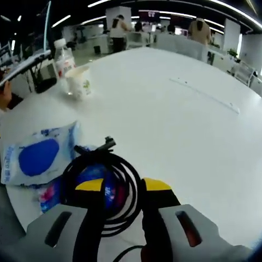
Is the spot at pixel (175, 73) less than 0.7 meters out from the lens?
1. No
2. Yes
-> 2
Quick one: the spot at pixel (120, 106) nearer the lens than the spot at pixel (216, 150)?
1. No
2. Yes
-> 1
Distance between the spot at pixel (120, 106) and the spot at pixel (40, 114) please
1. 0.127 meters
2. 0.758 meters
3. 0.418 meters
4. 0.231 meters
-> 4
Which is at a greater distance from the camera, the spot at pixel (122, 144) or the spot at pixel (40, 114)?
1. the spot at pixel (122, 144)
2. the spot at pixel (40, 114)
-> 2
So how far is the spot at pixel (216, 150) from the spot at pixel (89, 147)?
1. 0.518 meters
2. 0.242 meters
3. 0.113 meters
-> 2
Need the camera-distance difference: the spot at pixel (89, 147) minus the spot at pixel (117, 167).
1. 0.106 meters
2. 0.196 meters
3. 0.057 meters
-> 3
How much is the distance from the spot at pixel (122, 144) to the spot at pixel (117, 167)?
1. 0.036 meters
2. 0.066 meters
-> 2
